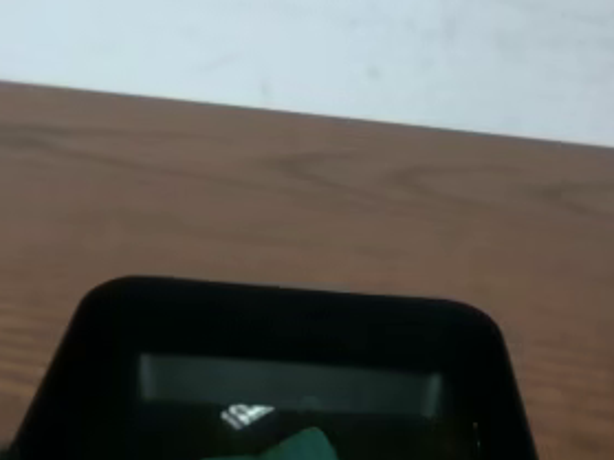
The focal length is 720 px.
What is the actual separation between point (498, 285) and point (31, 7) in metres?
0.414

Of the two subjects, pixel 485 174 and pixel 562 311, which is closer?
pixel 562 311

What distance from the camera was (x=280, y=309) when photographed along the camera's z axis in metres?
0.320

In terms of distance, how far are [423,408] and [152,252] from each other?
184 mm

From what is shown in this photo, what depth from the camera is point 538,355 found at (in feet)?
1.194

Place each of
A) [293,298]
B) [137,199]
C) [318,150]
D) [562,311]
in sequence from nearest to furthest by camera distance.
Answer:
[293,298] → [562,311] → [137,199] → [318,150]

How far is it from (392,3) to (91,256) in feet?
0.958

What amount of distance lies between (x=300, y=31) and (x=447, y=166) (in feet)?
0.507

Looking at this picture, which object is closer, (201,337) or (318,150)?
(201,337)

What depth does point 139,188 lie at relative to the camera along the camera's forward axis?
1.572ft

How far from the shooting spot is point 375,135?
57.9 centimetres

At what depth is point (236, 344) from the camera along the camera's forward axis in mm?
330

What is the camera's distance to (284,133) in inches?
22.42

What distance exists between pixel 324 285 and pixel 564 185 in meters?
0.232

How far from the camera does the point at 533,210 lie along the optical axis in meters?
0.493

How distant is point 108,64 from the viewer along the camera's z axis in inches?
23.11

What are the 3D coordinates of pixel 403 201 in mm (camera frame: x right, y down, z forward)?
(68, -20, 491)

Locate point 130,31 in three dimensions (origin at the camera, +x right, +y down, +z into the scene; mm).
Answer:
(-137, -155, 571)

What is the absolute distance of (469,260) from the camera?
0.435m

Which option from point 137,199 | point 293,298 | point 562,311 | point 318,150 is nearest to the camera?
point 293,298

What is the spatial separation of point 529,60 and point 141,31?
30.5cm

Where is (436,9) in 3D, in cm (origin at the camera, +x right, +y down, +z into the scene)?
(9.9, -16.7, 53.8)
